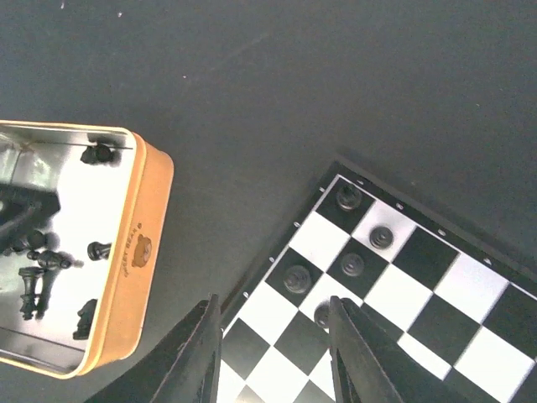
sideways offset of the black pawn at (297,280) from fingertips (metres; use signs: + is right):
0.02
forward gap from the fingertips along the tool axis to the dark disc at (381,237) (metres):
0.12
required lateral move for the dark disc at (381,237):
right
the black pawn at (297,280) ahead of fingertips along the tool axis (metres):
0.11
